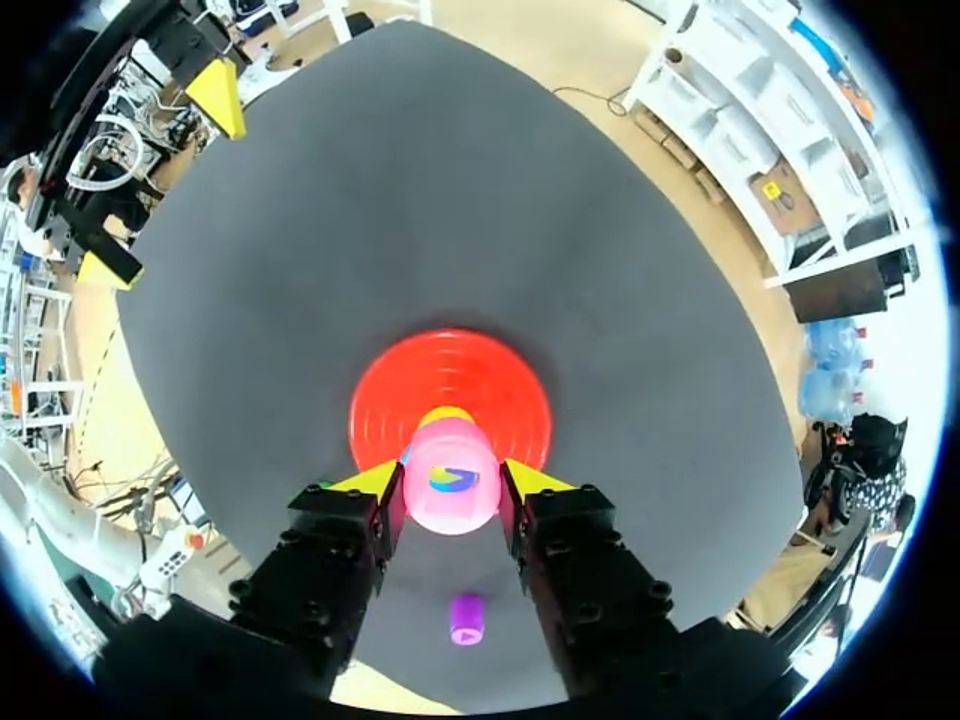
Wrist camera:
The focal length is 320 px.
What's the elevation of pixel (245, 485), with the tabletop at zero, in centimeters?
~0.0 centimeters.
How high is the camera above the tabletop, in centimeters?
~26.7 centimeters.
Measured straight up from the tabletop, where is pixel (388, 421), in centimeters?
~2.1 centimeters.
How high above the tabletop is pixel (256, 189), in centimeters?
~0.0 centimeters.
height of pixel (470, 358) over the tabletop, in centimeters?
~1.9 centimeters.
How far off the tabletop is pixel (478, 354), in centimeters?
~1.9 centimeters.
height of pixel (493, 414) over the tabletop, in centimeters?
~2.2 centimeters.
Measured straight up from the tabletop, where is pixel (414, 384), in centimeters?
~2.0 centimeters.
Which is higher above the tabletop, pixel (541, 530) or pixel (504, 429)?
Pixel (541, 530).
